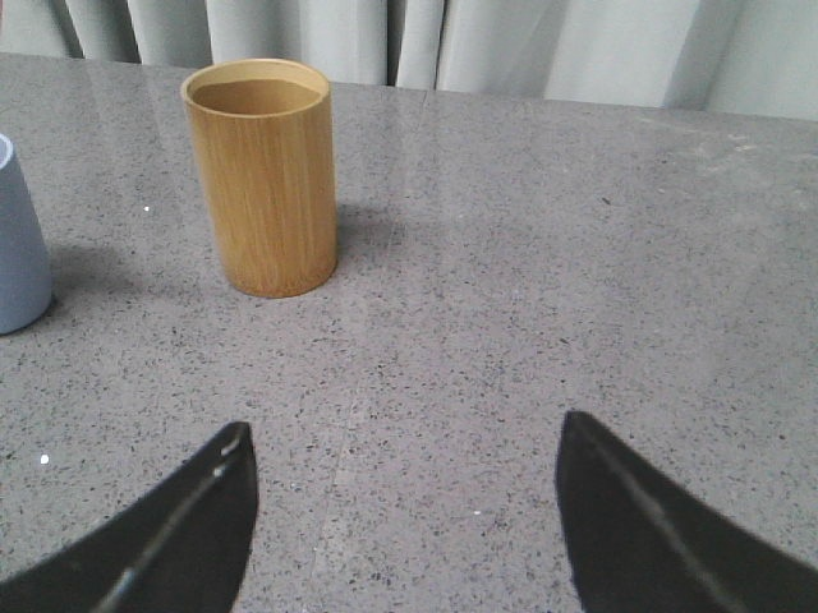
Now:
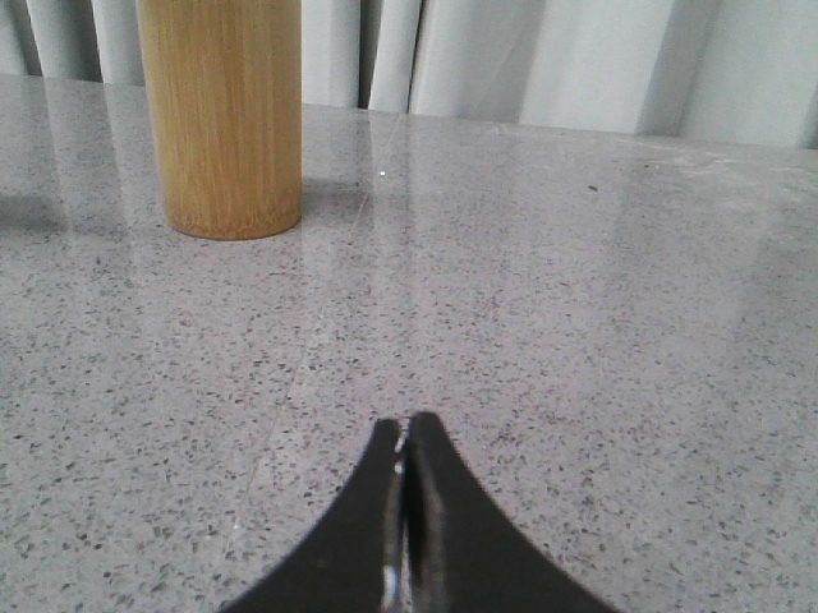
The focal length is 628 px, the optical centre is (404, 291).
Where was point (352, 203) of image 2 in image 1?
[381, 239]
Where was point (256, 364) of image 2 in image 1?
[308, 449]
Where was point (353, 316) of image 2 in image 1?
[383, 389]
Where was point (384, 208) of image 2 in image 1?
[410, 244]
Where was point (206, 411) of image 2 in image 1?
[275, 501]
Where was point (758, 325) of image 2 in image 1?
[727, 387]
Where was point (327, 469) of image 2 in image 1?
[365, 557]
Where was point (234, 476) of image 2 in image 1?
[300, 566]
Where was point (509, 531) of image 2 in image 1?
on the gripper
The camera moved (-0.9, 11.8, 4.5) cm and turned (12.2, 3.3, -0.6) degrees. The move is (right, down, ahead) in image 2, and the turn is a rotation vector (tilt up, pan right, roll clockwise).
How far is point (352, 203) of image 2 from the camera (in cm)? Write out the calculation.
In image 1: (381, 239)
Lens distortion: small
Without the rotation = (381, 239) rotated by (-12.2, -3.3, 0.6) degrees = (344, 373)
Disparity in y = 373 - 203 = 170 px
Pixels from centre = 373 - 291 = 82 px
Depth = (focal length * move down - pixels from centre * move ahead) / disparity = (628 * 11.8 - 82 * 4.5) / 170 = (7410.4 - 369) / 170 = 7041.4 / 170 = 41.4 cm
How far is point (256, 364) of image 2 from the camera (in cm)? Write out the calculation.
In image 1: (308, 449)
Lens distortion: small
Without the rotation = (308, 449) rotated by (-12.2, -3.3, 0.6) degrees = (258, 603)
Disparity in y = 603 - 364 = 239 px
Pixels from centre = 603 - 291 = 312 px
Depth = (focal length * move down - pixels from centre * move ahead) / disparity = (628 * 11.8 - 312 * 4.5) / 239 = (7410.4 - 1404) / 239 = 6006.4 / 239 = 25.1 cm
